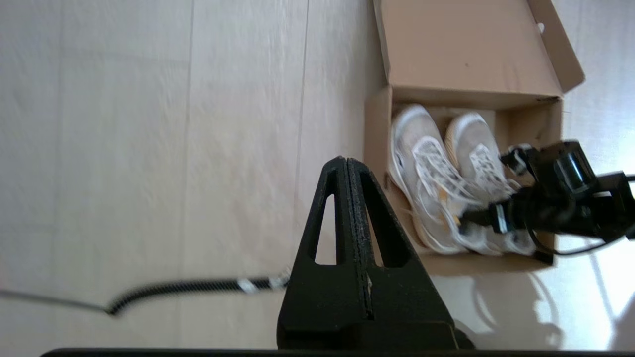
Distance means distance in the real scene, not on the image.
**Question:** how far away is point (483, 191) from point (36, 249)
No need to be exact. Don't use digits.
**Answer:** Seventy-eight centimetres.

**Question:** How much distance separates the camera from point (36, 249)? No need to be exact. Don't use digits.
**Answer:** Fifty-seven centimetres.

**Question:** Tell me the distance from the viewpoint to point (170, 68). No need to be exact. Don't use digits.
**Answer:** Fifty-eight centimetres.

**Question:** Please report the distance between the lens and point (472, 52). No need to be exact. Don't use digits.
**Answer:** Fifty-six centimetres.

